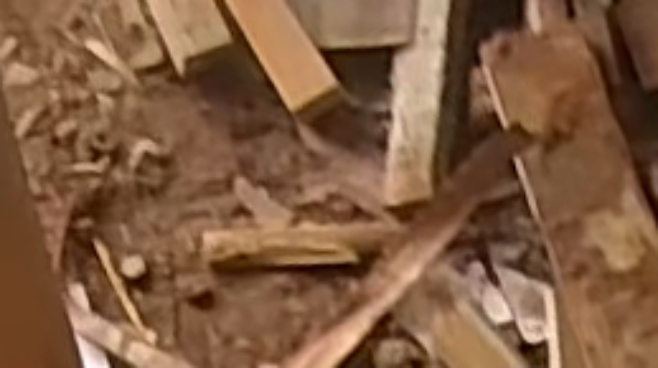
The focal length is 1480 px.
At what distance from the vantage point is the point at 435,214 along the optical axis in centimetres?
140.7

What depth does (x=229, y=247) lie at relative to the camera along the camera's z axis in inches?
56.35

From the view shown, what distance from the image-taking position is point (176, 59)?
149.9 cm

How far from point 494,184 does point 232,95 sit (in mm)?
283

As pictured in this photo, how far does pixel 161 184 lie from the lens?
4.813ft

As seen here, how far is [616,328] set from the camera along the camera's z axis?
1.349m

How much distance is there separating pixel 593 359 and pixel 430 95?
28.9 cm

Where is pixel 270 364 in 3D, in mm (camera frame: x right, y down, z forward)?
(-54, 167, 1381)

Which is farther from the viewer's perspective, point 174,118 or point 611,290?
point 174,118

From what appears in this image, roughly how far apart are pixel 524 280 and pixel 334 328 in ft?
0.611

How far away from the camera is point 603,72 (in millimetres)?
1443

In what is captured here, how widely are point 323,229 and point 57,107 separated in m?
0.304

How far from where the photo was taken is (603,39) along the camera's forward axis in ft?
4.868

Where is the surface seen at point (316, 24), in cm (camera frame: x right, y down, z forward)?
(-1.3, -16.5, 152.9)

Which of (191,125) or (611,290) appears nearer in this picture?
(611,290)

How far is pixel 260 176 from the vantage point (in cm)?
148.1

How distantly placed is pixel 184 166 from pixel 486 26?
34.5 centimetres

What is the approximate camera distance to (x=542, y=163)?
140.1 cm

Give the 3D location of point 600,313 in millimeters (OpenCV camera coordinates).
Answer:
(243, 116, 1357)

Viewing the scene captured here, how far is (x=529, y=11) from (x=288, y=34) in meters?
0.247
